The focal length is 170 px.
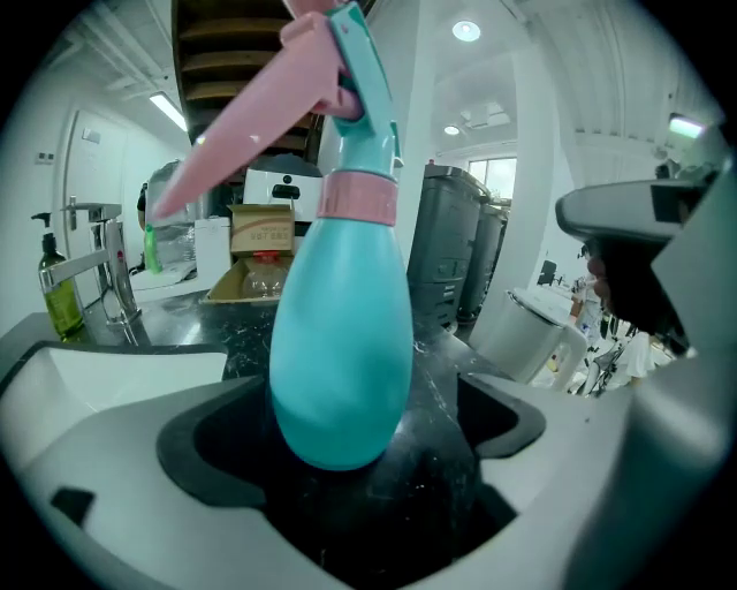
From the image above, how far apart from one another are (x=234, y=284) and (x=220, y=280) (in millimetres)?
146

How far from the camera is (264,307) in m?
0.253

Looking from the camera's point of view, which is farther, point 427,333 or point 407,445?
point 427,333

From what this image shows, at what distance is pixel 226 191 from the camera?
1031 mm

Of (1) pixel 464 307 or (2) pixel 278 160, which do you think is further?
(1) pixel 464 307

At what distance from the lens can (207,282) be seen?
64.5 cm

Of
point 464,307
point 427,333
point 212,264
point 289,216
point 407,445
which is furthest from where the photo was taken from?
point 464,307

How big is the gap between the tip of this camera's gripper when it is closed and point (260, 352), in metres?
0.133

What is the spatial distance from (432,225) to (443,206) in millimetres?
106

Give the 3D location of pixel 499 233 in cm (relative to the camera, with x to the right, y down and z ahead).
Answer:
(109.7, -50.8, 122.1)

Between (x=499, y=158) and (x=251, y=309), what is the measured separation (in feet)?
25.357

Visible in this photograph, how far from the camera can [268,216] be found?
747mm

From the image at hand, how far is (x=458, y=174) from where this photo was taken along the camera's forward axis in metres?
0.632

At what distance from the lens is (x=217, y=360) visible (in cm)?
13.9

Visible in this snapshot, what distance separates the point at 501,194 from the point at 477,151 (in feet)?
6.129

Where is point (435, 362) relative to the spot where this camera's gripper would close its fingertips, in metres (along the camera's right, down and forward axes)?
(0.068, 0.025, 0.074)

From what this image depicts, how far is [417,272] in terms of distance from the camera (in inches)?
33.25

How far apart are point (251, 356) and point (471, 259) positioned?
1475 mm

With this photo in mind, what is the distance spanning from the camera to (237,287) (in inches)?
26.18

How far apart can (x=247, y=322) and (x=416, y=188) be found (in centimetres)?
59.5

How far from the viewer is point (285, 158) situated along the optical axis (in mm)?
823

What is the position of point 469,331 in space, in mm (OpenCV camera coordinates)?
(808, 305, 1271)

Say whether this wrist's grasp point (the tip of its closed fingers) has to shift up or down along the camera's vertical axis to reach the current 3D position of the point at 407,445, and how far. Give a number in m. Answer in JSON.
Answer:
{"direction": "down", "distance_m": 0.052}

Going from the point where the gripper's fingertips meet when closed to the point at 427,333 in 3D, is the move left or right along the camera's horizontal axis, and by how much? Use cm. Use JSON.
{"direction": "right", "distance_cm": 7.7}

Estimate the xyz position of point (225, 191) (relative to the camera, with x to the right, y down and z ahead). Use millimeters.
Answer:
(-1126, -798, 1012)

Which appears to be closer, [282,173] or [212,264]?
[212,264]

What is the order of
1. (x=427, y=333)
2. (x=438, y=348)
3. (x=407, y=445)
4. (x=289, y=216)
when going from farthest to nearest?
(x=289, y=216)
(x=427, y=333)
(x=438, y=348)
(x=407, y=445)
